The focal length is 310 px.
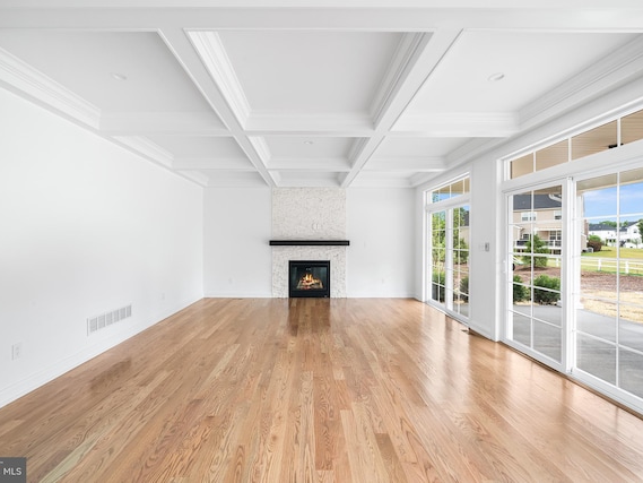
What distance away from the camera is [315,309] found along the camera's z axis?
5.78 m

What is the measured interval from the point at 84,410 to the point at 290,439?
1632 mm

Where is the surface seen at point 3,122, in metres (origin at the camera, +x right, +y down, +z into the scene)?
(-2.52, -0.94, 2.32)

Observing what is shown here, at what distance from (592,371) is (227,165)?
514 centimetres

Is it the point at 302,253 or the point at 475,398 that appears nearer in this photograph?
the point at 475,398

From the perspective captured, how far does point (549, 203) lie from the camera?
3.27m

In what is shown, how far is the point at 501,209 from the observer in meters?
3.97

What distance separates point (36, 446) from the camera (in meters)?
1.83

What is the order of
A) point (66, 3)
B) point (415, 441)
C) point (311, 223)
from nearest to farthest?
point (66, 3)
point (415, 441)
point (311, 223)

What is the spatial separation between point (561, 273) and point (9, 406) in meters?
4.93

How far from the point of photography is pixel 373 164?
5.15 m

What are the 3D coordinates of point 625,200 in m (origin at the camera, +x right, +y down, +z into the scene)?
(2.41, -0.32, 2.53)

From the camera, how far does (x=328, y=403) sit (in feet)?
7.84

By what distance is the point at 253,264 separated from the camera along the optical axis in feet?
22.3

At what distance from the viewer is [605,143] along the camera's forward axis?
2675mm

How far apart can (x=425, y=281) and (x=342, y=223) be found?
6.99 ft

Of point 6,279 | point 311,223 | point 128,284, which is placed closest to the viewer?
point 6,279

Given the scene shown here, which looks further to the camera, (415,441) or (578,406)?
(578,406)

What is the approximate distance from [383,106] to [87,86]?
8.57 ft

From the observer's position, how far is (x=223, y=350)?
11.6ft

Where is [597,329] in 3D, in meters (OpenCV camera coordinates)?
(2.49, 0.80, 2.88)

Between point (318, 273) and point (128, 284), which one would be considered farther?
point (318, 273)

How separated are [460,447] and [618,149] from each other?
2561mm
